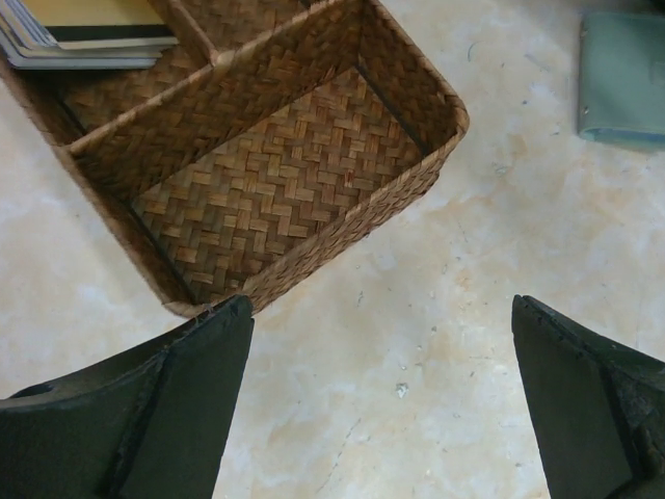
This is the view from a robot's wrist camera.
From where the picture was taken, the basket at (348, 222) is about 244 millimetres away.
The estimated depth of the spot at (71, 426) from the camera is 67 millimetres.
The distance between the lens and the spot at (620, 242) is 310 millimetres.
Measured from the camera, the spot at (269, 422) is 281 millimetres away.
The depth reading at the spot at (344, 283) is 300 millimetres.
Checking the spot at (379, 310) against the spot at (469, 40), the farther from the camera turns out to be the spot at (469, 40).
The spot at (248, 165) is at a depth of 315 millimetres.
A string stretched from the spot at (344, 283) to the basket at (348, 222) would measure 67 millimetres.
